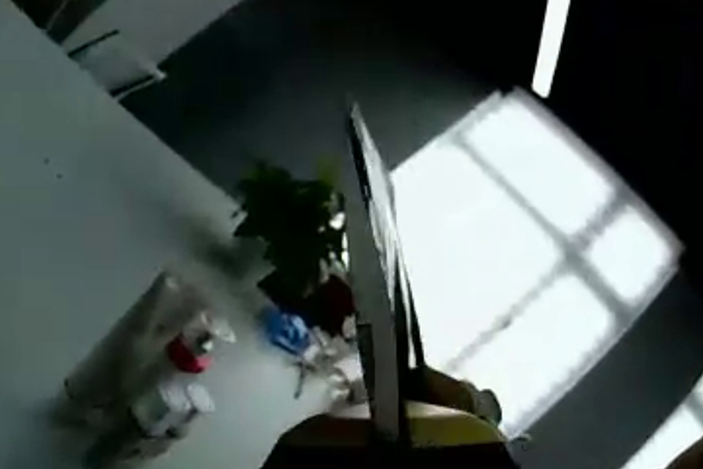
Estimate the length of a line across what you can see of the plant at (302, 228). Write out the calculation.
Real span ≈ 32.1 cm
Endpoints: (250, 176), (334, 260)
Span in the image = √((334 - 250)² + (260 - 176)²) = 119 px
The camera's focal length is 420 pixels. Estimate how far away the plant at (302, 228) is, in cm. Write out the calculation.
Distance = focal length × real span / span in the image = 420 × 32.1 / 119 = 113.3 cm
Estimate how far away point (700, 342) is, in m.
1.991
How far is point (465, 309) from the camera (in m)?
2.317
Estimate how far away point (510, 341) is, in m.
2.224
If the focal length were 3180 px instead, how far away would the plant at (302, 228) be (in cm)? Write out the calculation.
Distance = focal length × real span / span in the image = 3180 × 32.1 / 119 = 857.8 cm
